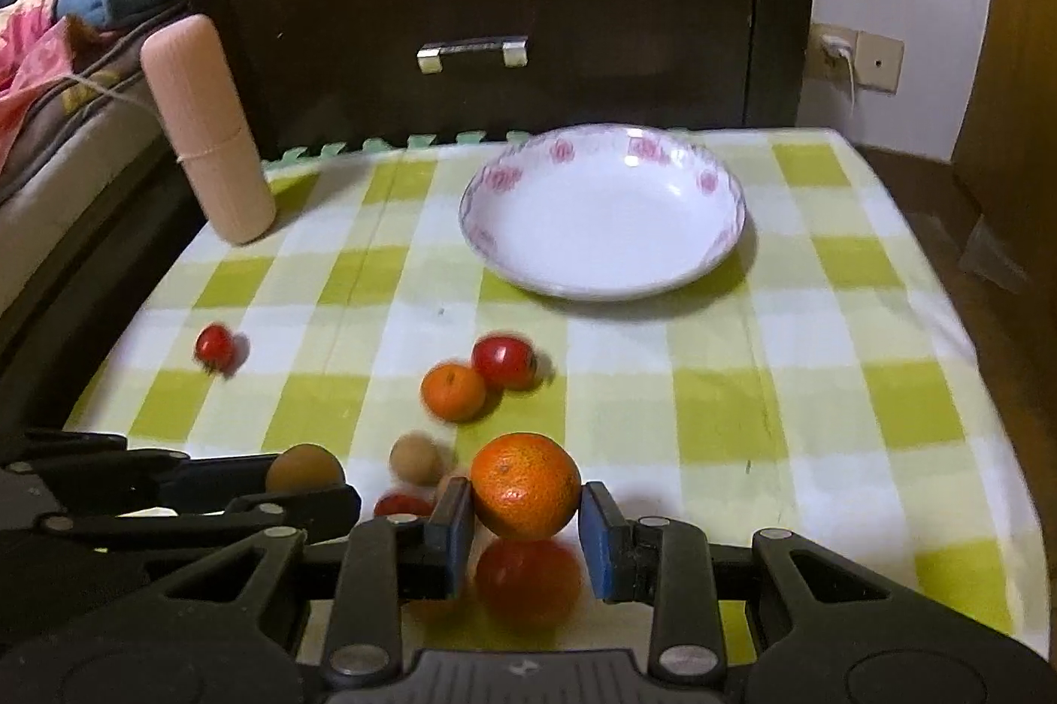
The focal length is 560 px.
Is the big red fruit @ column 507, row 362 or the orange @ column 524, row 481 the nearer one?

orange

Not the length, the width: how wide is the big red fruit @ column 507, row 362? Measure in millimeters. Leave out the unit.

34

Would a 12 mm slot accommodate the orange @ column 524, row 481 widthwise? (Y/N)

N.

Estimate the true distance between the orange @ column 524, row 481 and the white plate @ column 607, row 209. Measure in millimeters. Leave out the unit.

281

